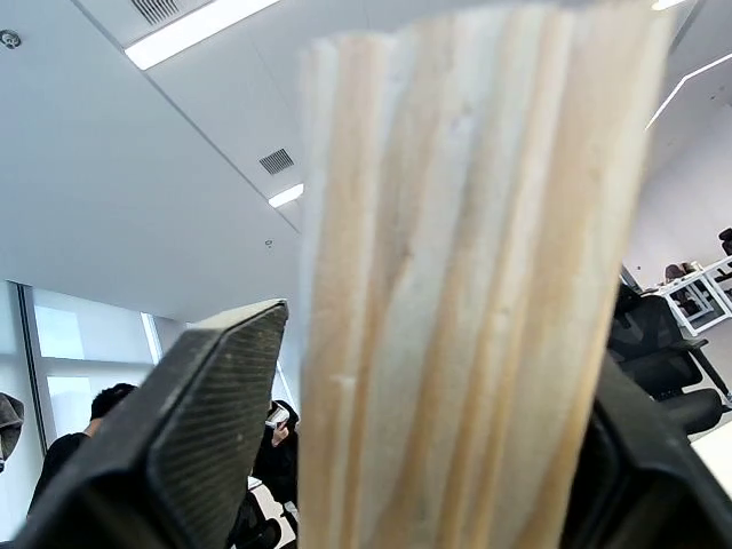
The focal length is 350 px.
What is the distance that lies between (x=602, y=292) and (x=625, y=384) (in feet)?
0.060

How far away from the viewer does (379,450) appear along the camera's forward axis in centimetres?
6.5

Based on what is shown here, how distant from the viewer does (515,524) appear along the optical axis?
0.061m

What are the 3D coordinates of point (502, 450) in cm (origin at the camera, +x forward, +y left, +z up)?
(6.1, -2.1, -2.8)

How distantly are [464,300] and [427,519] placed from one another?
4.1 centimetres

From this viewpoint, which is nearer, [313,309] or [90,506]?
[90,506]

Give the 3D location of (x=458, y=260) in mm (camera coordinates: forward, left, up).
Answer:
(61, -14, 5)

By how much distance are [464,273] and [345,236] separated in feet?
0.078

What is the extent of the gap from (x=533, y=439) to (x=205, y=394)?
59mm

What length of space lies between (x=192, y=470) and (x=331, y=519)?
0.028 m

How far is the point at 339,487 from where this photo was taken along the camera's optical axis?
2.66 inches

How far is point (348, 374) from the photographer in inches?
2.61

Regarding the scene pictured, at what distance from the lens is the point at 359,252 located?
0.220 feet

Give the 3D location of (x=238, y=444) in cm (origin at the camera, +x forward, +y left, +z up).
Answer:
(7.4, 3.0, -3.3)

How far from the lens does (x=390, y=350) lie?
64mm

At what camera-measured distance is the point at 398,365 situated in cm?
6.4

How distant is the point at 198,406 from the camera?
0.062 metres

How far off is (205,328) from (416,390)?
44 mm

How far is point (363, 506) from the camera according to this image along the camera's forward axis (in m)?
0.067
